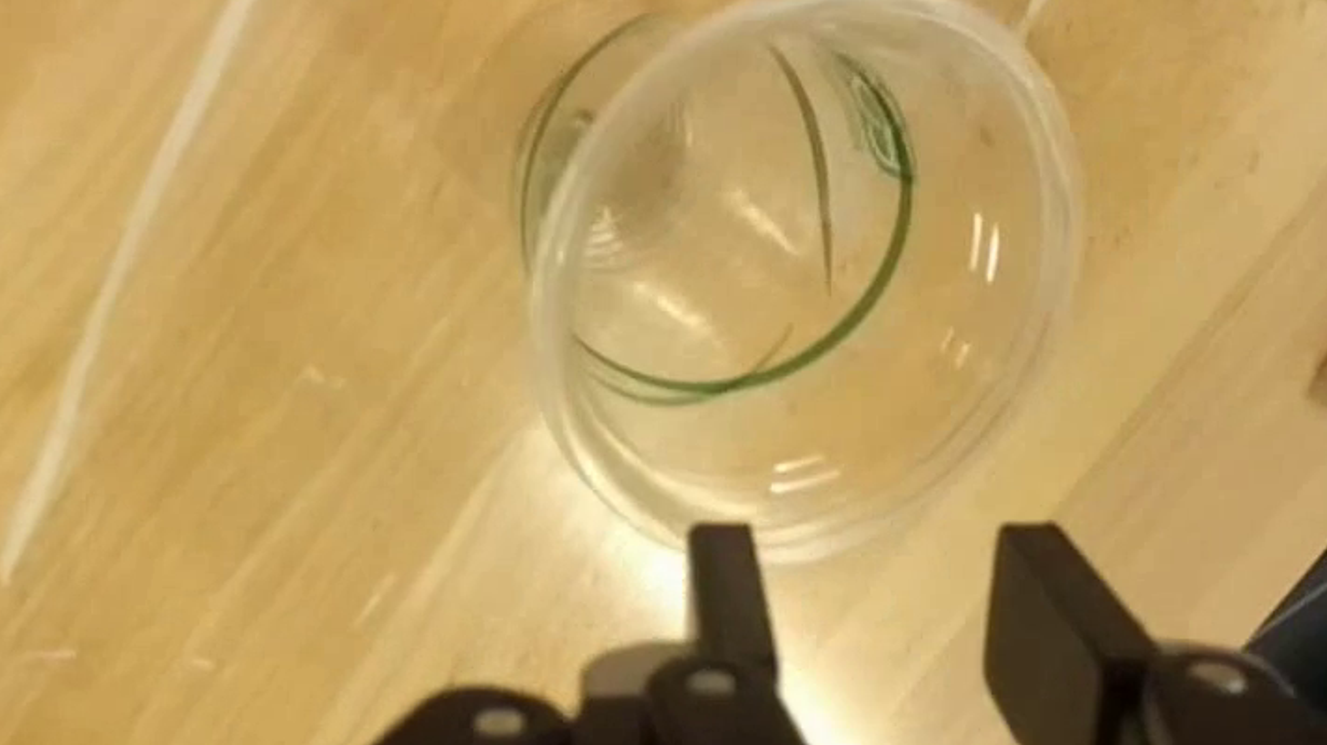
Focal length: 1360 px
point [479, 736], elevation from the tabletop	0.201 m
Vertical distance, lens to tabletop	0.291 m
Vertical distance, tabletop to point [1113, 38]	0.000 m
